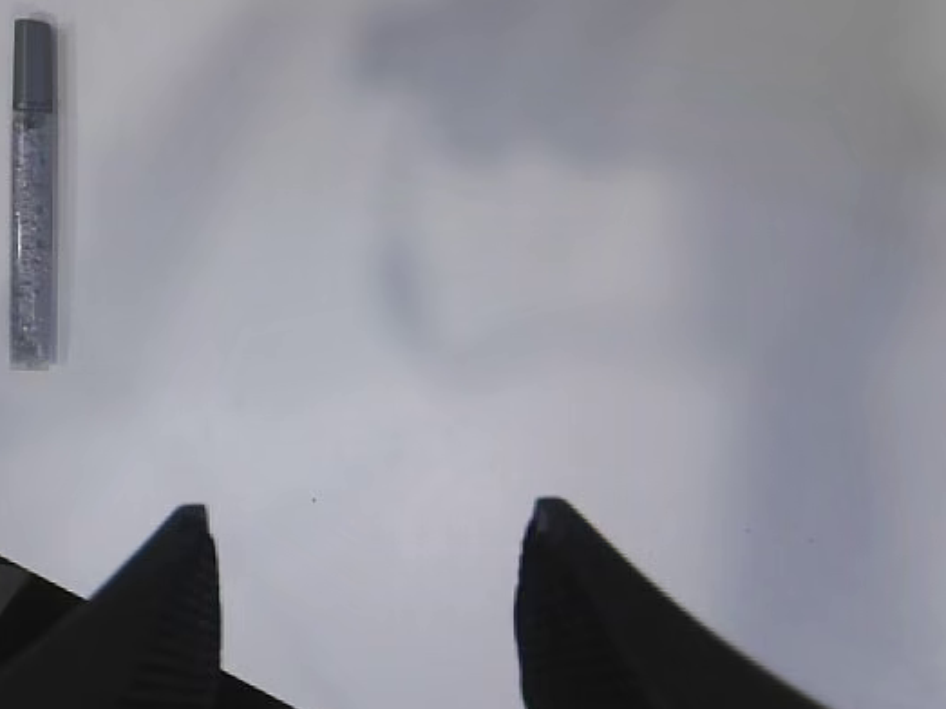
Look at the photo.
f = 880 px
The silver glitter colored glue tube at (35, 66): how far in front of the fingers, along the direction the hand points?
Roughly 24.9 cm ahead of the tips.

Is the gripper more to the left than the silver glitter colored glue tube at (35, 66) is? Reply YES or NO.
NO

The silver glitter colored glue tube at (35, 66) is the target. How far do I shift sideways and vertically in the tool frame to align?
Shift 11.7 cm to the left and 2.9 cm up.

